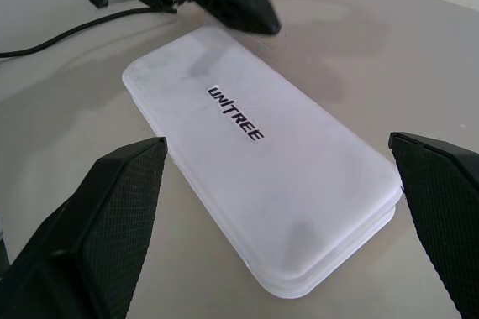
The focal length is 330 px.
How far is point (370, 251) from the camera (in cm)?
16.2
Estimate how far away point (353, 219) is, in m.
0.16
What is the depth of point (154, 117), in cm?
22.9
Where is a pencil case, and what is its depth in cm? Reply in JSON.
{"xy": [266, 168], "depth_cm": 18.6}
